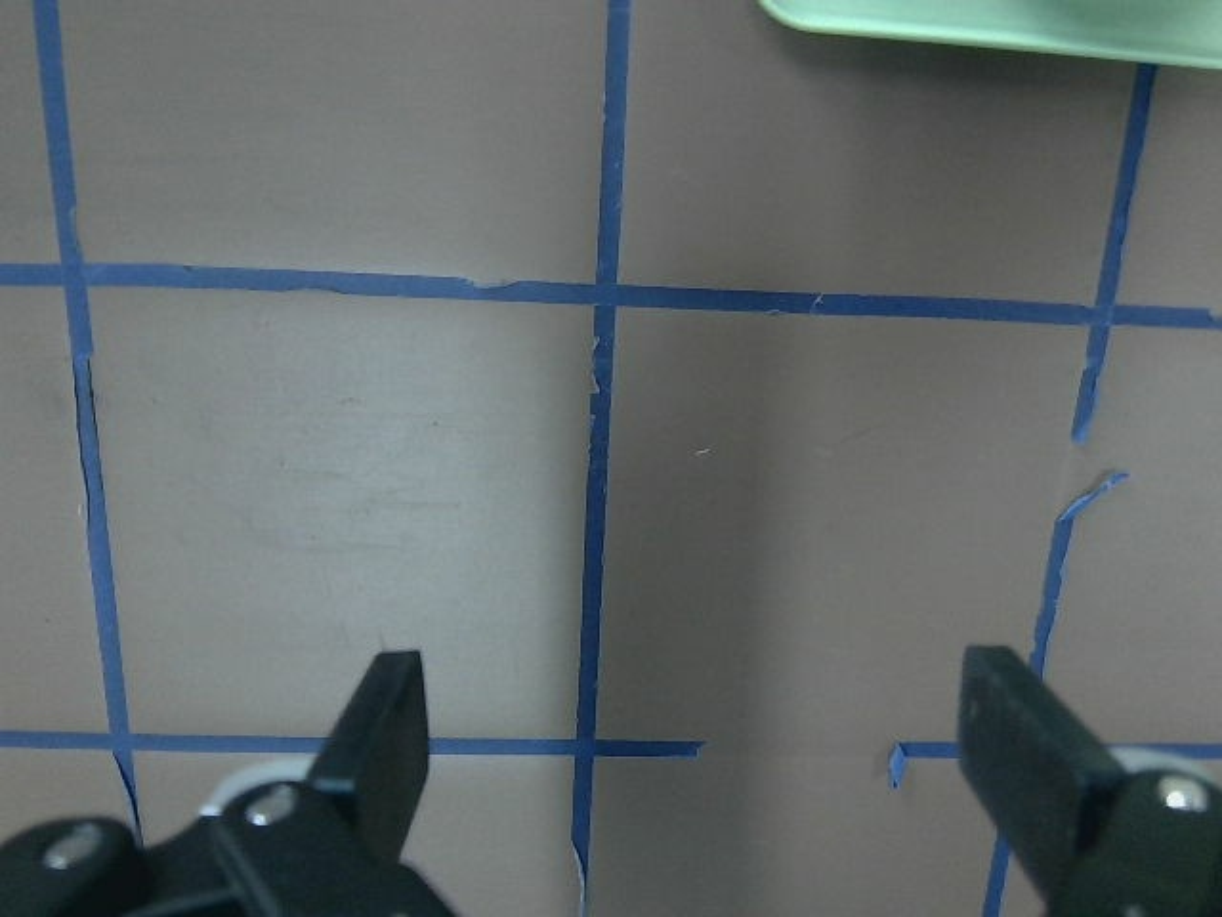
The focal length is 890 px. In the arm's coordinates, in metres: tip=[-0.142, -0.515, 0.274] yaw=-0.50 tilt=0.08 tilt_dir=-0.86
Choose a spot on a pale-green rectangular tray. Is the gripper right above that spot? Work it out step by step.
Pale-green rectangular tray: pixel (1121, 29)
Going straight down, the gripper lands at: (621, 404)
Gap right in the image ≈ 0.226 m
Gap up in the image ≈ 0.162 m
Image right, in the arm's axes = (cos(yaw), sin(yaw)) = (cos(-0.50), sin(-0.50)) = (0.878, -0.479)
Image up, in the arm's axes = (-sin(yaw), cos(yaw)) = (0.479, 0.878)
Move = gap right × image right + gap up × image up = 0.226 × (0.878, -0.479) + 0.162 × (0.479, 0.878) = (0.276, 0.034) m
Target = tip + move = (-0.142, -0.515) + (0.276, 0.034) = (0.134, -0.481) m
Distance to move = √(0.276² + 0.034²) = 0.278 m
Lined up (within 0.02 m)? 0.278 ≥ 0.02, so no
